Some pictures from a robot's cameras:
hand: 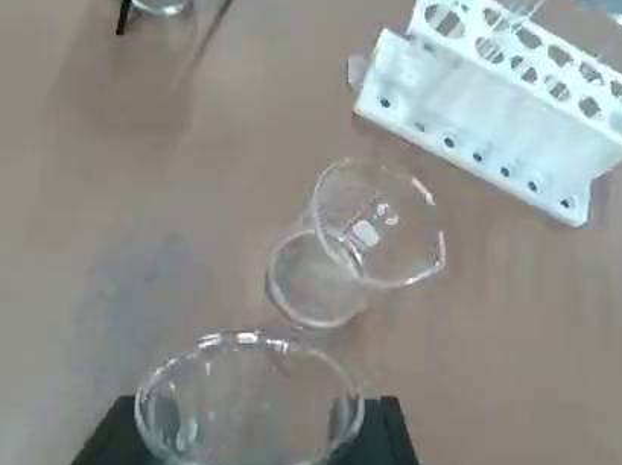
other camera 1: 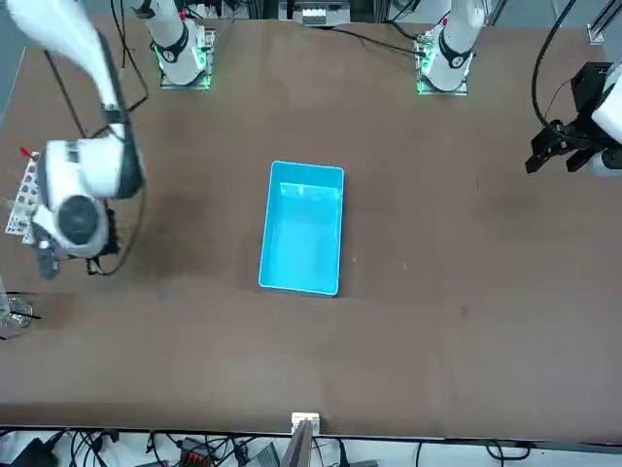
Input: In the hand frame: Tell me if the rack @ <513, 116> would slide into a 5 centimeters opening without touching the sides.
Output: No.
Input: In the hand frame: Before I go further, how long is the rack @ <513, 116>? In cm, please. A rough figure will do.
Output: 22 centimeters.
